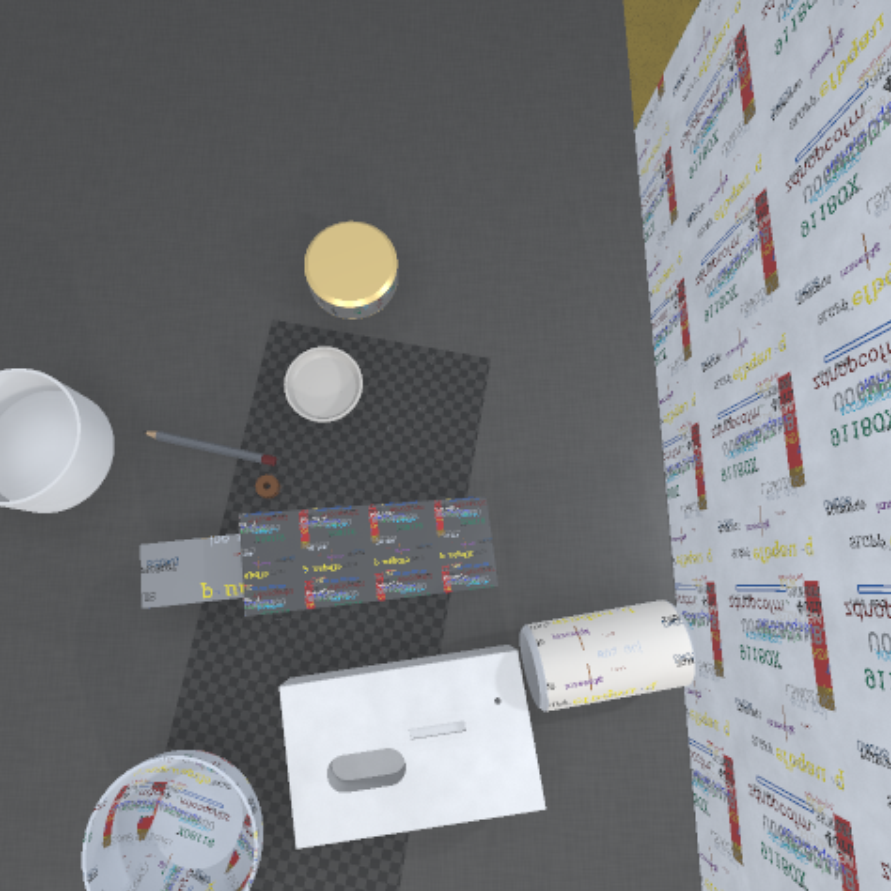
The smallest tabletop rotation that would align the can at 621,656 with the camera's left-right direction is 11 degrees.
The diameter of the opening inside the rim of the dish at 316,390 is 2.6 inches.
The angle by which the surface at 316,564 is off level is 17 degrees.
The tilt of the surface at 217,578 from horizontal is 0 degrees.
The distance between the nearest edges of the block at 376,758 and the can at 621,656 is 0.3 inches.
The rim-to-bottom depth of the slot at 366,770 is 1.2 inches.
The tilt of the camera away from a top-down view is 13 degrees.
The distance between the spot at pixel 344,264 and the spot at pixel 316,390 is 4.6 inches.
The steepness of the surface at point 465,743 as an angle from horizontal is 1 degree.
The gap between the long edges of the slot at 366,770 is 1.0 inches.
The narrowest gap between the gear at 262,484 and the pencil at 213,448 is 0.4 inches.
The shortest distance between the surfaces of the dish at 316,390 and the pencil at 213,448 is 1.7 inches.
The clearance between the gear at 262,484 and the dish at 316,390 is 2.3 inches.
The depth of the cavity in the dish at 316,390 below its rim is 0.4 inches.
